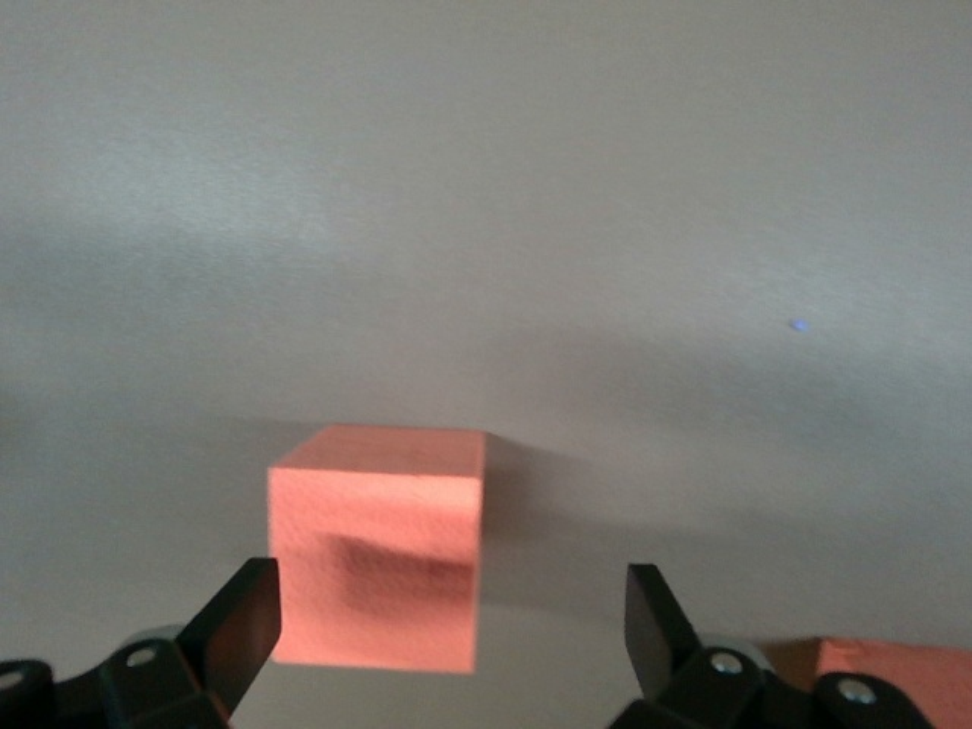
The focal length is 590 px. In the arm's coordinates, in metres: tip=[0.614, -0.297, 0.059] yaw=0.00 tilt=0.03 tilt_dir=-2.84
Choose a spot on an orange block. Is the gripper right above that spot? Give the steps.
Orange block: pixel (378, 564)
Spot straight below the gripper: (454, 588)
Gap right in the image ≈ -0.022 m
Gap up in the image ≈ 0.007 m
Image right, in the arm's axes = (cos(yaw), sin(yaw)) = (cos(0.00), sin(0.00)) = (1.000, 0.000)
Image up, in the arm's axes = (-sin(yaw), cos(yaw)) = (0.000, 1.000)
Move = gap right × image right + gap up × image up = -0.022 × (1.000, 0.000) + 0.007 × (0.000, 1.000) = (-0.022, 0.007) m
New position = tip + move = (0.614, -0.297) + (-0.022, 0.007) = (0.592, -0.290) m
Length of the move = √((-0.022)² + 0.007²) = 0.023 m
Lined up (within 0.02 m)? 0.023 ≥ 0.02, so no
